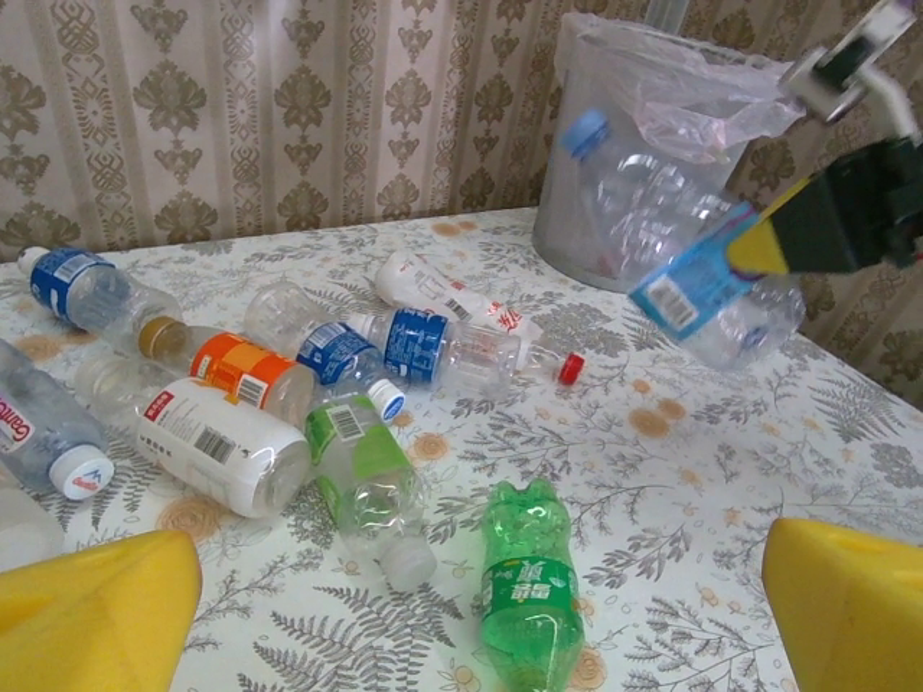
Input: Rotate this picture by 180°. Which side is the green bottle at pixel (531, 591) on relative to the held bottle at pixel (700, 267), right or left?
Output: right
Input: If this photo were flipped vertically, top to bottom, would the green bottle at pixel (531, 591) be on the right or left side of the held bottle at pixel (700, 267)?
Output: left
